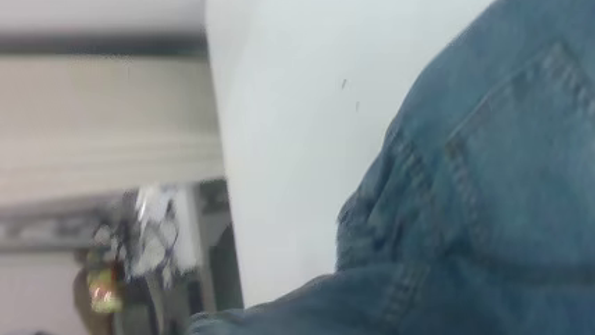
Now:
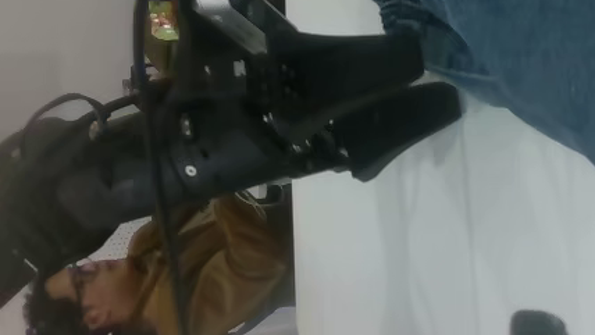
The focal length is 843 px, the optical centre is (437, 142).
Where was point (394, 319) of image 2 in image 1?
out of view
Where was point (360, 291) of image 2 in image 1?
out of view
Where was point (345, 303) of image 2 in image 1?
out of view
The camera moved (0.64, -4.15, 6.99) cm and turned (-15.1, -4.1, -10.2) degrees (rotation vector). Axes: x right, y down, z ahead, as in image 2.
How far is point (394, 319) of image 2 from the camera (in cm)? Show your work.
Match in image 1: out of view, so can't triangulate
Depth ≈ 61.4 cm
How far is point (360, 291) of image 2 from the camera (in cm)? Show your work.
Match in image 1: out of view, so can't triangulate
Depth ≈ 68.4 cm
